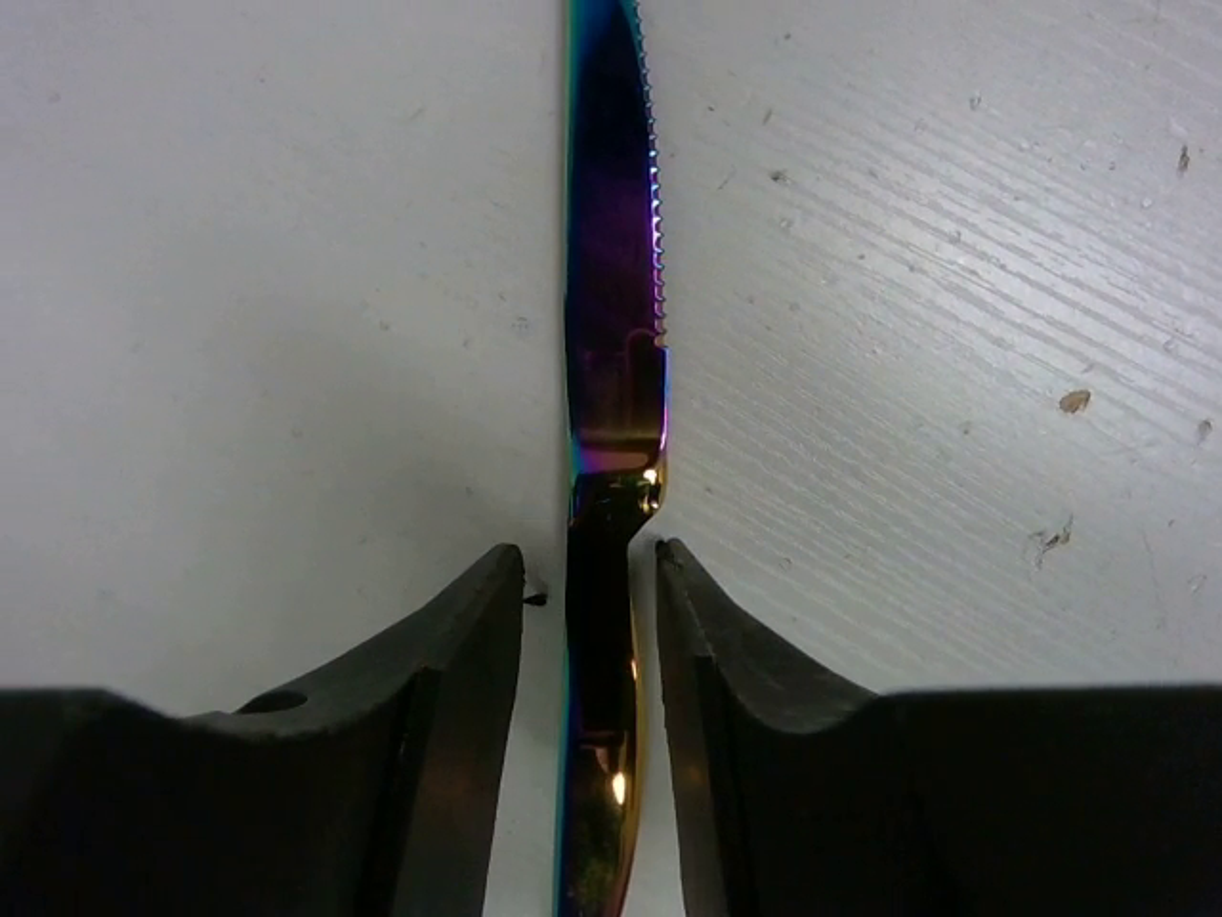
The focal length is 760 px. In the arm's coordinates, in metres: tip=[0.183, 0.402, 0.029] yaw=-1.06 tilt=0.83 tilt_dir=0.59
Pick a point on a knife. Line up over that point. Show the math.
Knife: pixel (613, 234)
Spot straight below the gripper: (588, 561)
Error right in the picture ≈ 0.007 m
Error up in the picture ≈ 0.063 m
Picture right, in the arm's axes = (cos(yaw), sin(yaw)) = (cos(-1.06), sin(-1.06)) = (0.489, -0.872)
Picture up, in the arm's axes = (-sin(yaw), cos(yaw)) = (0.872, 0.489)
Move = error right * picture right + error up * picture up = 0.007 * (0.489, -0.872) + 0.063 * (0.872, 0.489) = (0.058, 0.025) m
New position = tip + move = (0.183, 0.402) + (0.058, 0.025) = (0.241, 0.427) m
Distance to move = sqrt(0.058^2 + 0.025^2) = 0.063 m
Lined up before the move (within 0.02 m)? 0.063 >= 0.02, so no
